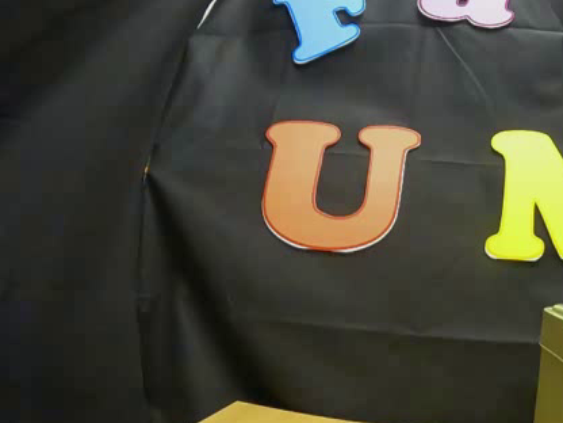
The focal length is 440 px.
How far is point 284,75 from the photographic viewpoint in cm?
94.2

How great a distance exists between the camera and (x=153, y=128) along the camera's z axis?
2.993 feet

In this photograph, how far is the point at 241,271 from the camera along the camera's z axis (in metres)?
0.828

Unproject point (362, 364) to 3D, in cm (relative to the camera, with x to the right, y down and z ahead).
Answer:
(13.5, 31.0, 72.6)

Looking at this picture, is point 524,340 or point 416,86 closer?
point 524,340

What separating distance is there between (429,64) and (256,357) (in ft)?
2.506

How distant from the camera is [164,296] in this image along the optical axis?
0.870 metres

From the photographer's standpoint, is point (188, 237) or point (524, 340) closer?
point (524, 340)

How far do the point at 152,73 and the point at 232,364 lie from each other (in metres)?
0.705

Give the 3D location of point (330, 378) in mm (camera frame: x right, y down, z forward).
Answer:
(76, 344, 738)

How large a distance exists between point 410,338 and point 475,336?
0.388 feet

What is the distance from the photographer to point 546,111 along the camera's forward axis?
2.439 feet

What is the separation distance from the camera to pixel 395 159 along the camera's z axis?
0.814 m

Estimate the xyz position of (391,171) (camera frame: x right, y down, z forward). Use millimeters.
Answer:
(206, -89, 809)

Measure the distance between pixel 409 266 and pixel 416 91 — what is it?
416 mm

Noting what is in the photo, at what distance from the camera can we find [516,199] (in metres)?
0.718

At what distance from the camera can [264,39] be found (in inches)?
38.89

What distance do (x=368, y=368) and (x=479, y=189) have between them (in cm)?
43.3

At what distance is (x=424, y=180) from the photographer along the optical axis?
786 mm

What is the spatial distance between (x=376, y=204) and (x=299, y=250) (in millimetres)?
174
